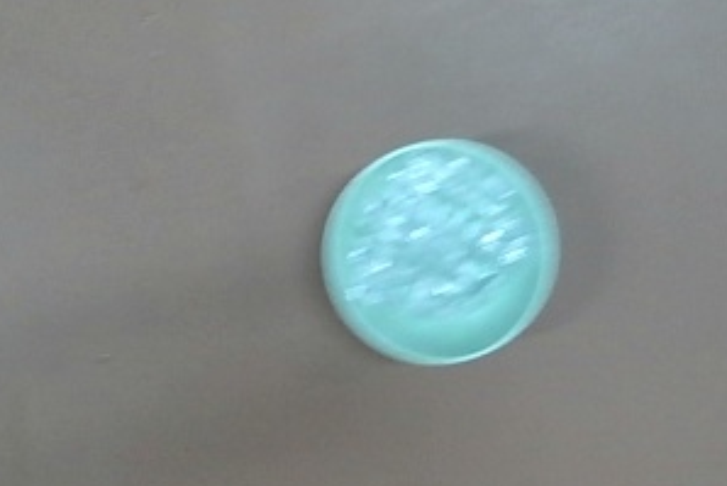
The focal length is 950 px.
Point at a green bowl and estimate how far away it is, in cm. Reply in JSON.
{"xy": [440, 250], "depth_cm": 59.4}
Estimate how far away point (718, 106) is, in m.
0.594
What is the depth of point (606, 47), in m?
0.591
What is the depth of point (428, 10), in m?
0.592
